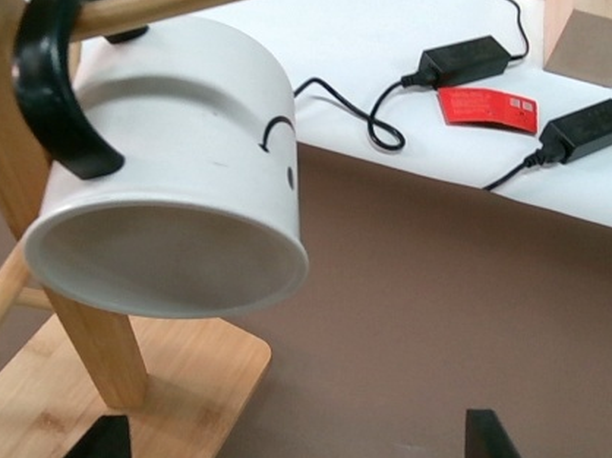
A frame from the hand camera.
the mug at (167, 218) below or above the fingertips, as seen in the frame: Above.
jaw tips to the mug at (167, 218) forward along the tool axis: 2.0 in.
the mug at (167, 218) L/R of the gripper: Left.
